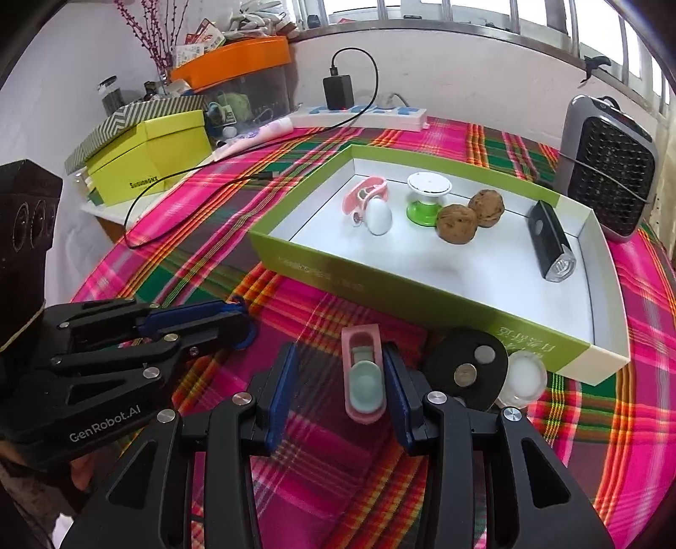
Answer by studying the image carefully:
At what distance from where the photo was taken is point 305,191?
192mm

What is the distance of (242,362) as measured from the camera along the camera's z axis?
138 mm

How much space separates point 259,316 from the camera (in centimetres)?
15.7

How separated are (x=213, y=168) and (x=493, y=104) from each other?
54.2 centimetres

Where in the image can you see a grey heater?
[608,165]

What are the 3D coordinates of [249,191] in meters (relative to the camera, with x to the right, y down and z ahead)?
(-0.099, -0.104, 0.271)

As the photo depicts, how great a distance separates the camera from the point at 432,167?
0.665ft

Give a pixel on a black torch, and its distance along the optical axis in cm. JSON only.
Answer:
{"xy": [548, 241], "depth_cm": 13.7}

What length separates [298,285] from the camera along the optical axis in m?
0.168

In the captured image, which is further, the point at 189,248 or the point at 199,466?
the point at 189,248

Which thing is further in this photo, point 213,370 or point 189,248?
point 189,248

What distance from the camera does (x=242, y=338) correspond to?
136mm

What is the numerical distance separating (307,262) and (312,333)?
0.040 metres

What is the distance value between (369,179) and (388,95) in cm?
28.2

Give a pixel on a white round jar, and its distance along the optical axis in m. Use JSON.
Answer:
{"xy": [526, 375], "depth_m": 0.091}

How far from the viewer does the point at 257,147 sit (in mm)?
375

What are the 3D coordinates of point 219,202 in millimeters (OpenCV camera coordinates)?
(-133, -92, 267)

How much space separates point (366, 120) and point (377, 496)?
45.4 centimetres

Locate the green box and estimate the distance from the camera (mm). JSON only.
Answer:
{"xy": [295, 261], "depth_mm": 151}

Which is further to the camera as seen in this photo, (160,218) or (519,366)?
(160,218)

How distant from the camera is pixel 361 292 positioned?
0.140m
